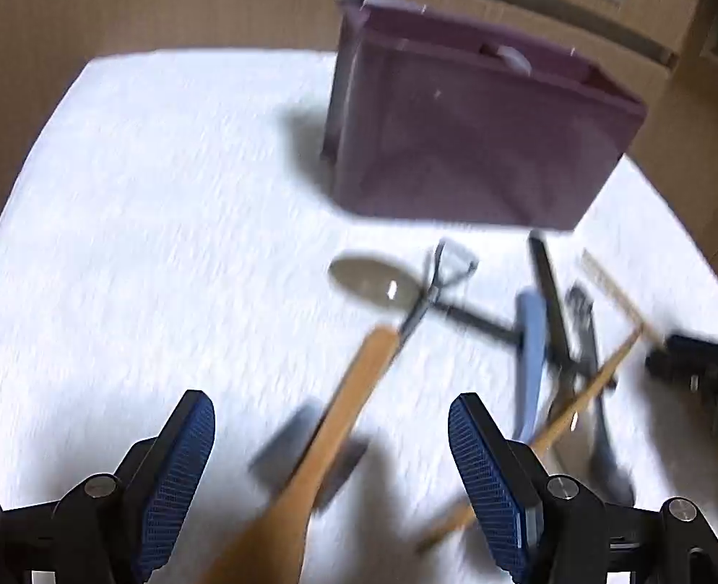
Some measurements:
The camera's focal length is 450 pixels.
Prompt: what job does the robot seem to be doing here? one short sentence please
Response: it seems to be picking up kitchen utensils, maybe to put them in a container.

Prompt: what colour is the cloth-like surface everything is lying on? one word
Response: white

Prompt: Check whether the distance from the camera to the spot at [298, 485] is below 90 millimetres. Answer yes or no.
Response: no

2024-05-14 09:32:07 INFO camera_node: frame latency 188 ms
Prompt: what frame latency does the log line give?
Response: the frame latency is 188 ms.

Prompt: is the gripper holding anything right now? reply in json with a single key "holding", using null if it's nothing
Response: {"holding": null}

